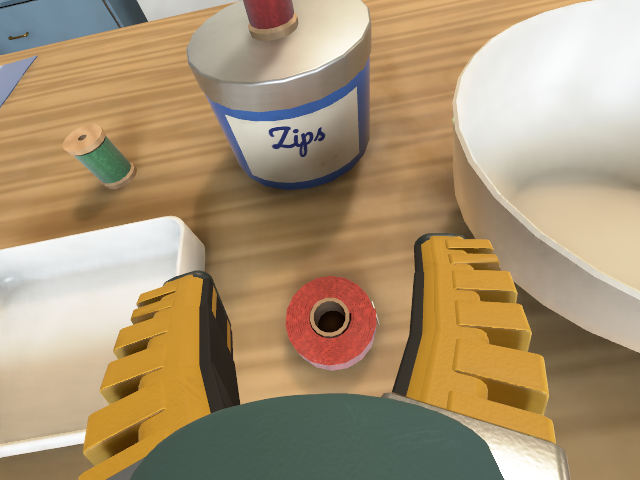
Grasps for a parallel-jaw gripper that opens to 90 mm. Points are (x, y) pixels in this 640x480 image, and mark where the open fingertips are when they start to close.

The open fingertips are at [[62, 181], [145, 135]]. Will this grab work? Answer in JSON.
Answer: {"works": true}

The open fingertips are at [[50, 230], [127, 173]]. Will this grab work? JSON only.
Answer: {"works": false, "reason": "finger_hits_object"}

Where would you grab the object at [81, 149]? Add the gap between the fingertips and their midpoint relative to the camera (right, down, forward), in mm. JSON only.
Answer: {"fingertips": [[81, 184], [136, 147]], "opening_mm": 54, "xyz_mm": [-184, -65, 269]}

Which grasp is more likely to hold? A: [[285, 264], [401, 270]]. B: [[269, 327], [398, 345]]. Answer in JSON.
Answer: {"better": "B", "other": "misses"}

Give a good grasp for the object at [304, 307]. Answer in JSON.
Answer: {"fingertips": [[274, 345], [389, 304]]}

